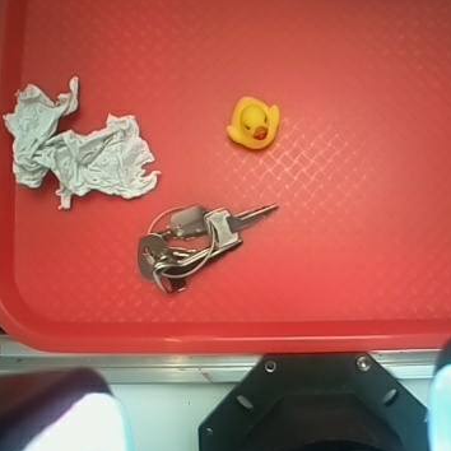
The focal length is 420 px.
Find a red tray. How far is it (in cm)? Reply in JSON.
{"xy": [407, 293], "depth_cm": 28.5}
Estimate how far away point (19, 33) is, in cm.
28.5
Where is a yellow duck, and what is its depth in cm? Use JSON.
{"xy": [254, 122], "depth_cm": 26.7}
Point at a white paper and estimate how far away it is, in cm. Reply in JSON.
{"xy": [75, 148], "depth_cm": 26.0}
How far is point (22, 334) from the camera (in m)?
0.26
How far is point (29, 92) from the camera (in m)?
0.26
